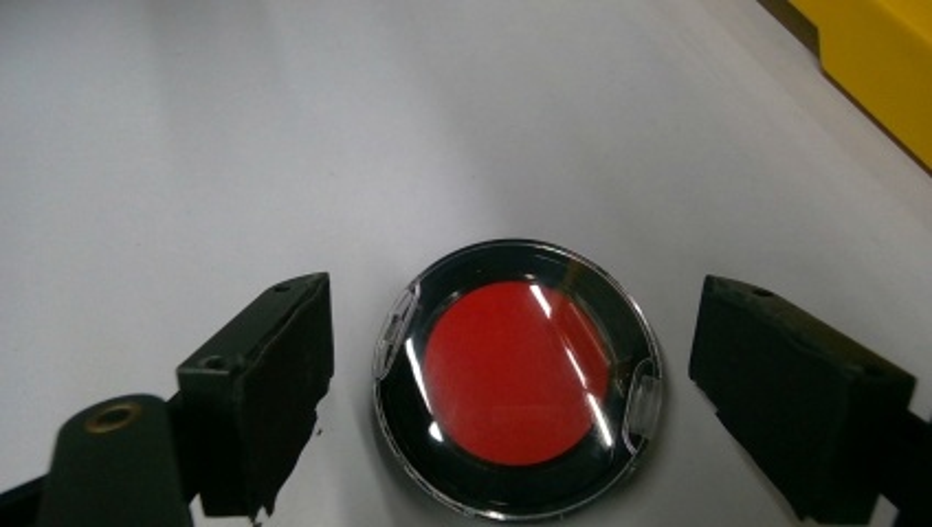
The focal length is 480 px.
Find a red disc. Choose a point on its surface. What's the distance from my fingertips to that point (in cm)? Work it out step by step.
Where the fingertips would meet: at (503, 291), depth ≈ 11.2 cm
Red disc: at (515, 365), depth ≈ 10.4 cm
Forward = object depth - fingertip depth = 10.4 - 11.2 = -0.8 cm
Right of the fingertips ≈ 0.2 cm
Down from the fingertips ≈ 1.6 cm
Total distance = √(forward² + right² + down²) = √((-0.8)² + 0.2² + 1.6²) = 1.8 cm
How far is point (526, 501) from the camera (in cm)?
9.3
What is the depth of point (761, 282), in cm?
11.6
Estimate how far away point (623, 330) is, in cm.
9.3
